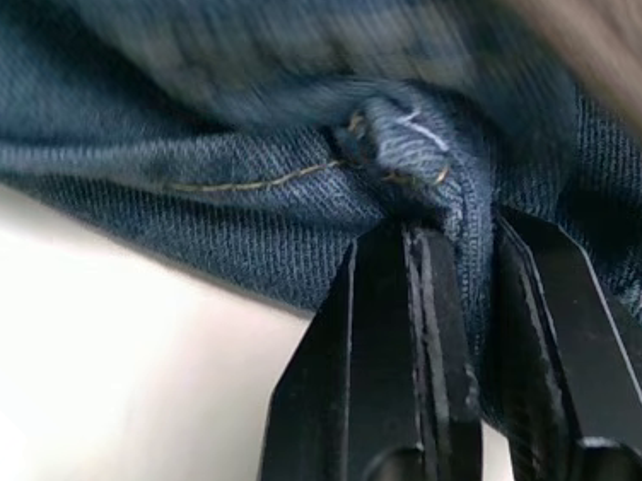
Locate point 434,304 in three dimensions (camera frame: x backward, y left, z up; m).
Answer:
(-0.071, -0.012, -0.007)

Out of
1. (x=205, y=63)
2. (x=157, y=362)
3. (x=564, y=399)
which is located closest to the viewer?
(x=564, y=399)

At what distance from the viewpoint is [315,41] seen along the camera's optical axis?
0.247ft

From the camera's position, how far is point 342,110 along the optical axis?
0.083 meters

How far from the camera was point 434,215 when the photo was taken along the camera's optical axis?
0.266 feet

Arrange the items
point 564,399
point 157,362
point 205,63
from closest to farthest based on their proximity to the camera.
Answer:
point 564,399 < point 205,63 < point 157,362

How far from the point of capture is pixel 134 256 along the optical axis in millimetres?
111

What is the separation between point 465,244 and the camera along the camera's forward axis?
80mm

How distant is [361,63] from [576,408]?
45 mm

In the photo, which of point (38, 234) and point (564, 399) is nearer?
point (564, 399)

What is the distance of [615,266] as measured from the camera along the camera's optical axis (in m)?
0.093

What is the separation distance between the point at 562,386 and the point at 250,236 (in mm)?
52

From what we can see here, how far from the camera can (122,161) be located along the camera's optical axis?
0.092m

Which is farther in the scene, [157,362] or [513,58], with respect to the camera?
[157,362]

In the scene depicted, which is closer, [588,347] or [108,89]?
[588,347]

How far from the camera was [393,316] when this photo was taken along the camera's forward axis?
0.224 feet

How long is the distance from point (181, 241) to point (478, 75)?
1.93 inches

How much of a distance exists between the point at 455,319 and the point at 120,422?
59 millimetres

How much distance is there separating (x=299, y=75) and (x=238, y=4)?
0.012 m

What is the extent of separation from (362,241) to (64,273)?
55mm

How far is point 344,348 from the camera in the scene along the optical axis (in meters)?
0.066

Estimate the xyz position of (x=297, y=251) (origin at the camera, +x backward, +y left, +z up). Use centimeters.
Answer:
(-9.8, 0.3, -0.1)

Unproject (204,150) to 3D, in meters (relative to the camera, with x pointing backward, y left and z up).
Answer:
(-0.090, 0.015, 0.012)
